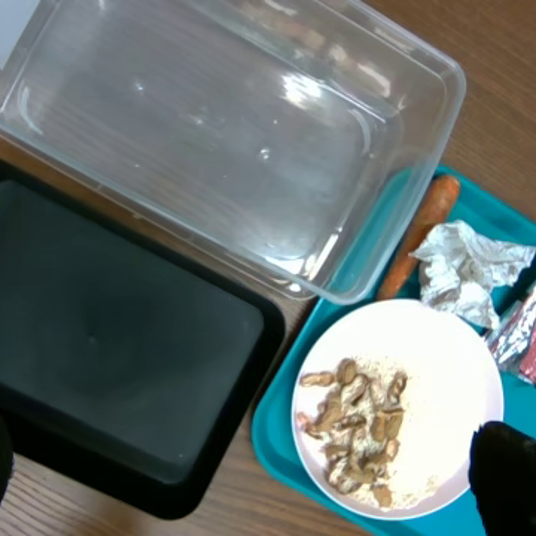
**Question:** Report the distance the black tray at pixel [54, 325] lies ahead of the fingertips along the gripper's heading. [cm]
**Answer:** 25.7

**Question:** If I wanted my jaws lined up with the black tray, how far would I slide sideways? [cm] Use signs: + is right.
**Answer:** -15.1

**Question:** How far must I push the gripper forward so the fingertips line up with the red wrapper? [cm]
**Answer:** 26.7

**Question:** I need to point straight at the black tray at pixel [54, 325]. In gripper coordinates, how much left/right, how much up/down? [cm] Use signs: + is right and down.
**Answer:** -15.1, 13.9

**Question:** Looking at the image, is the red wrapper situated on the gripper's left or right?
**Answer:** right

